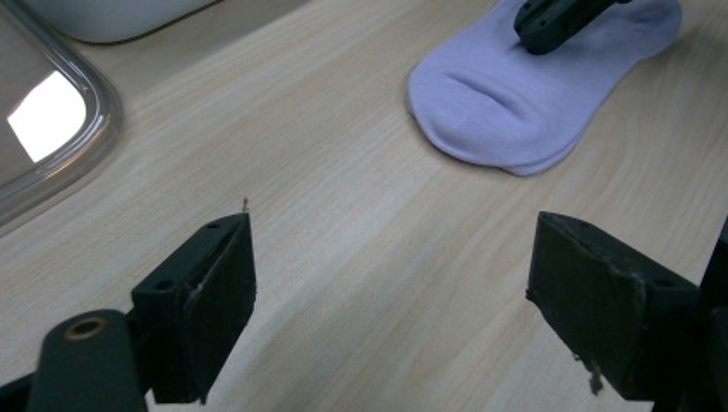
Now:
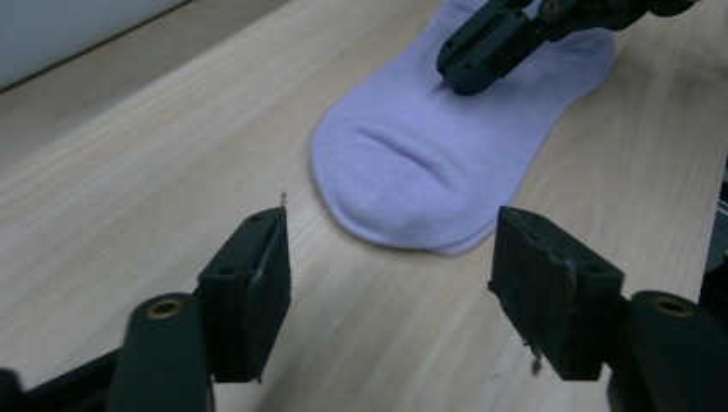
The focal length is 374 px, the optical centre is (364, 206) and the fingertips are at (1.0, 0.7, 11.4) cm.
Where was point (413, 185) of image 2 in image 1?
[493, 116]
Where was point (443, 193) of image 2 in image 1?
[519, 124]
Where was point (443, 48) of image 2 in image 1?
[520, 11]
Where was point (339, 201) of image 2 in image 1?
[432, 125]
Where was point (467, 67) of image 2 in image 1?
[542, 24]
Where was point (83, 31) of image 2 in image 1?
out of view
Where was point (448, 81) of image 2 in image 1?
[524, 40]
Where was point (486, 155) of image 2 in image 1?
[556, 100]
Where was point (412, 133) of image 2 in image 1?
[493, 77]
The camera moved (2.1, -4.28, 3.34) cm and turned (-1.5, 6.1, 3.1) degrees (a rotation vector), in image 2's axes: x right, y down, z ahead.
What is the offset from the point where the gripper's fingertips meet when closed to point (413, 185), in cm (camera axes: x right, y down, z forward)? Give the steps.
Match in image 1: (493, 116)
Lens distortion: small
With the camera's turn undone = (493, 116) rotated by (1.5, -6.1, -3.1) degrees = (445, 103)
Disparity in y = 103 - 185 = -82 px
Pixels from centre = 103 - 206 = -103 px
Depth = (focal length · move down - pixels from centre · move ahead) / disparity = (374 · (-4.28) - (-103) · 3.34) / (-82) = (-1600.72 - (-344.02)) / (-82) = -1256.7 / (-82) = 15.3 cm
Right of the camera = (x - centre x) · depth / focal length = (413 - 364) · 15.3 / 374 = 2.0 cm
Down from the camera = (y - centre y) · depth / focal length = (185 - 206) · 15.3 / 374 = -0.9 cm
From the fingertips = (right, down, depth) - fingertips = (2.0, -0.9, 15.3) - (1.0, 0.7, 11.4) = (1.0, -1.6, 3.9) cm
Between the fingers? no
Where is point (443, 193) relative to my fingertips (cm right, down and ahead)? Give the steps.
Match in image 1: (519, 124)
Lens distortion: small
With the camera's turn undone = (519, 124) rotated by (1.5, -6.1, -3.1) degrees = (470, 110)
Disparity in y = 110 - 193 = -83 px
Pixels from centre = 110 - 206 = -96 px
Depth = (focal length · move down - pixels from centre · move ahead) / disparity = (374 · (-4.28) - (-96) · 3.34) / (-83) = (-1600.72 - (-320.64)) / (-83) = -1280.08 / (-83) = 15.4 cm
Right of the camera = (x - centre x) · depth / focal length = (443 - 364) · 15.4 / 374 = 3.3 cm
Down from the camera = (y - centre y) · depth / focal length = (193 - 206) · 15.4 / 374 = -0.5 cm
From the fingertips = (right, down, depth) - fingertips = (3.3, -0.5, 15.4) - (1.0, 0.7, 11.4) = (2.3, -1.2, 4.0) cm
Between the fingers? no
